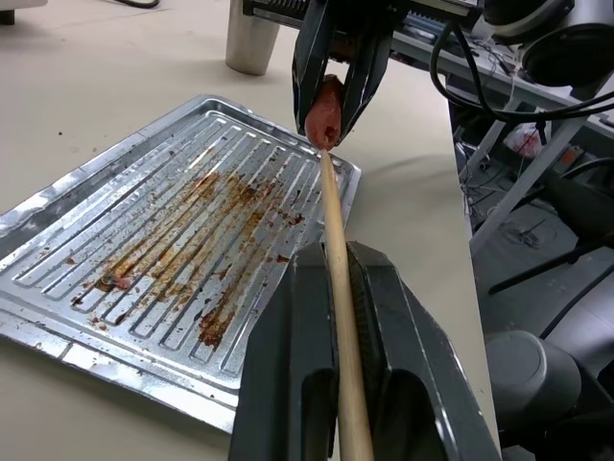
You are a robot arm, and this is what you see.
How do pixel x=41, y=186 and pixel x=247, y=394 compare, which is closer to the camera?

pixel x=247, y=394

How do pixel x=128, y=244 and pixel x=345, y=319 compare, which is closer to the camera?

pixel x=345, y=319

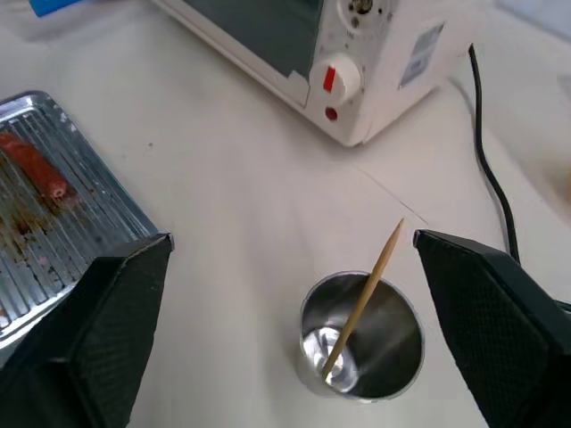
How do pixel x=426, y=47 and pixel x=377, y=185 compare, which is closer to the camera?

pixel x=426, y=47

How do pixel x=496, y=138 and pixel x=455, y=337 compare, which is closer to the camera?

pixel x=455, y=337

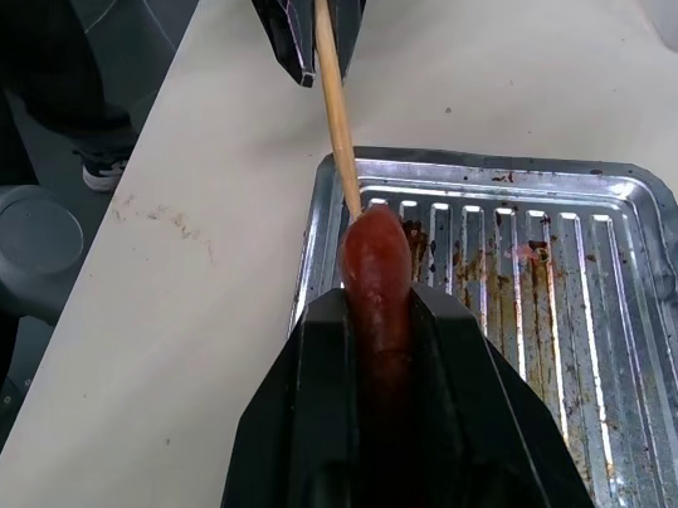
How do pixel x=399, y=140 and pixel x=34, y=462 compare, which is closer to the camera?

pixel x=34, y=462

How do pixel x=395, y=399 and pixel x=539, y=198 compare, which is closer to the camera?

pixel x=395, y=399

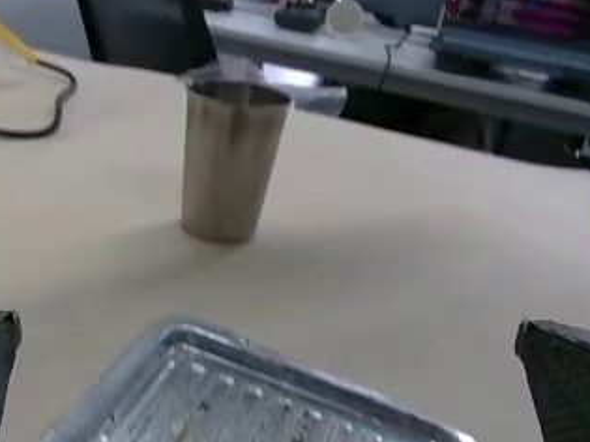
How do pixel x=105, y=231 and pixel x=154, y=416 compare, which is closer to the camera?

pixel x=154, y=416

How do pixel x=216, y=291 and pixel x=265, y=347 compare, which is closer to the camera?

pixel x=265, y=347

